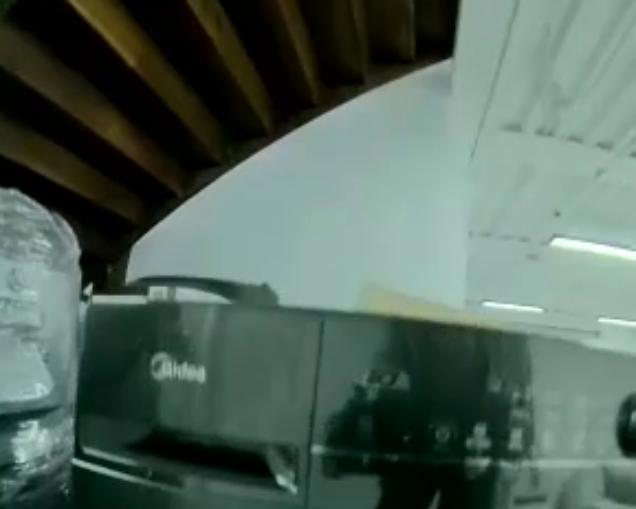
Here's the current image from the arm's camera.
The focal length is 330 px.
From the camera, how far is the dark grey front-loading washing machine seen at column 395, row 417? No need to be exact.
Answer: The dark grey front-loading washing machine seen at column 395, row 417 sits about 7 inches away.
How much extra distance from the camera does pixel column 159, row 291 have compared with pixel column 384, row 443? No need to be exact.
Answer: By about 37 inches.
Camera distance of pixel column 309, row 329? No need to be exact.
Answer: Around 9 inches.
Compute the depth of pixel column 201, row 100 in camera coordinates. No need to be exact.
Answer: Roughly 62 inches.
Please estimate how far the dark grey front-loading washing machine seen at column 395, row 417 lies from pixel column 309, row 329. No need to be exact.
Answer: Close to 3 inches.
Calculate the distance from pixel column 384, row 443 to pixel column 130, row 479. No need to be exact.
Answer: Around 8 inches, point to point.
